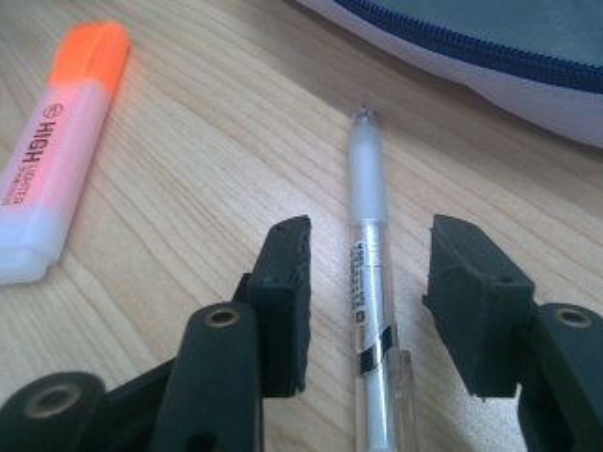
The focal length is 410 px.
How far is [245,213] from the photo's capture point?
139 millimetres

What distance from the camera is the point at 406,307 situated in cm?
11.4

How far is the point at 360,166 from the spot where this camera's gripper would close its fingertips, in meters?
0.034

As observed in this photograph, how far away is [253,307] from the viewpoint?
0.236 ft

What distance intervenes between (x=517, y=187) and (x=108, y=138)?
0.499ft

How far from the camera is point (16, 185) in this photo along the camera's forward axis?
139mm

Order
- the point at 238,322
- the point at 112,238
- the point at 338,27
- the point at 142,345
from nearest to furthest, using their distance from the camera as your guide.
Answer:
the point at 238,322, the point at 142,345, the point at 112,238, the point at 338,27

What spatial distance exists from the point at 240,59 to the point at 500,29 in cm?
10.9

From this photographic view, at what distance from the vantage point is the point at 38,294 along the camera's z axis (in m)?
0.134

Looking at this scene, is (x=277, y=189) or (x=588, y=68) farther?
(x=277, y=189)

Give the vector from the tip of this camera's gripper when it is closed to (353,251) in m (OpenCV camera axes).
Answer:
(-0.003, -0.001, 0.007)

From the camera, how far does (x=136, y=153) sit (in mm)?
160

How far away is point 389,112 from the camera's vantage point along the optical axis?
153mm

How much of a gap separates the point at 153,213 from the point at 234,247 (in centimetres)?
3.3

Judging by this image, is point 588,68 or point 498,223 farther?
point 498,223

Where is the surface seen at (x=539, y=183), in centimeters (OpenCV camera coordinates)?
(7.8, -1.4, 12.8)

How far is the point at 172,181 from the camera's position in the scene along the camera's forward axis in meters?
0.150

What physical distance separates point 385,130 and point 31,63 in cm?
16.9

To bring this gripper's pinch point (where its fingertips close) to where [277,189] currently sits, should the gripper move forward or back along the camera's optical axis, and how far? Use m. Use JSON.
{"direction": "forward", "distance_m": 0.031}

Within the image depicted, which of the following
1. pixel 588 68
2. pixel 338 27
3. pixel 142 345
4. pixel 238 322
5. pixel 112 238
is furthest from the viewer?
pixel 338 27

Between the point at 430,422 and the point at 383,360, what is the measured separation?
1.9 centimetres

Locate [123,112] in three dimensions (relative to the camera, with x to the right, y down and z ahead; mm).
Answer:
(-72, -47, 173)

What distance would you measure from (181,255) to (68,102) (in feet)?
0.257

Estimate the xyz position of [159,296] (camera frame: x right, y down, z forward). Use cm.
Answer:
(-4.3, 2.1, 12.7)

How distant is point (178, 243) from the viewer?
0.136m

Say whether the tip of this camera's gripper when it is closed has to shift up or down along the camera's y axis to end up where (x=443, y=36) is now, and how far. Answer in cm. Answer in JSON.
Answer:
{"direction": "up", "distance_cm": 6.5}

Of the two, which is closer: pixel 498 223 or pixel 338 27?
pixel 498 223
